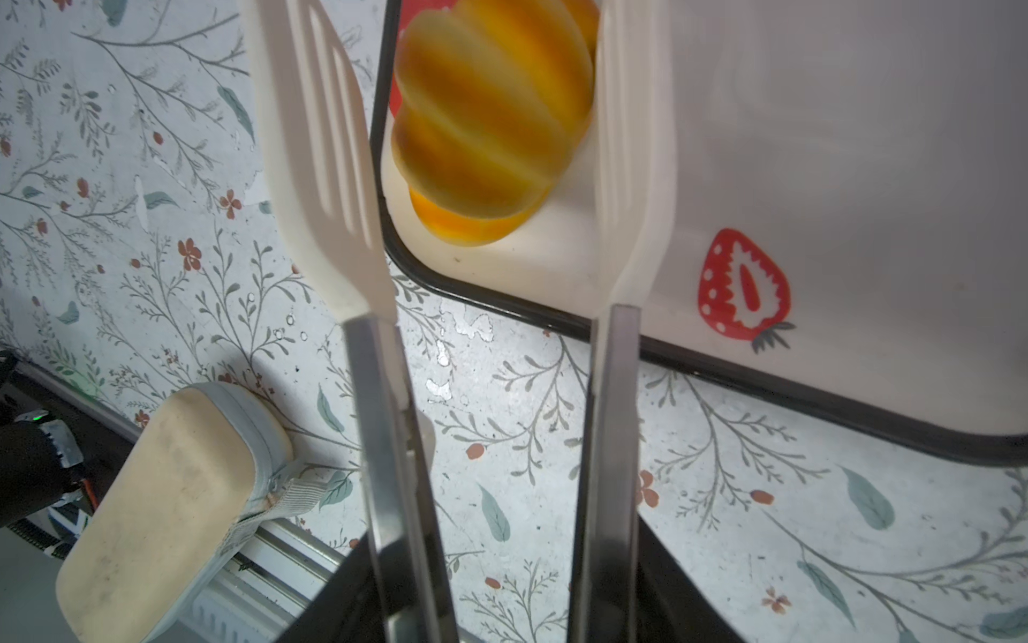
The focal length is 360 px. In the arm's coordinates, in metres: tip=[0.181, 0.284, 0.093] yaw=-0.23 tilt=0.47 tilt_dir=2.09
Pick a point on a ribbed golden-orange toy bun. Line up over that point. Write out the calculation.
Ribbed golden-orange toy bun: at (489, 111)
Spot straight below the gripper: (560, 409)
Error right in the picture ≈ -0.012 m
Error up in the picture ≈ 0.102 m
Picture right, in the arm's axes = (cos(yaw), sin(yaw)) = (cos(-0.23), sin(-0.23)) = (0.974, -0.228)
Picture up, in the arm's axes = (-sin(yaw), cos(yaw)) = (0.228, 0.974)
Move = error right × picture right + error up × picture up = -0.012 × (0.974, -0.228) + 0.102 × (0.228, 0.974) = (0.012, 0.102) m
Target = tip + move = (0.181, 0.284) + (0.012, 0.102) = (0.193, 0.386) m
Length of the move = √(0.012² + 0.102²) = 0.103 m
Lined up before the move (within 0.02 m)? 0.103 ≥ 0.02, so no
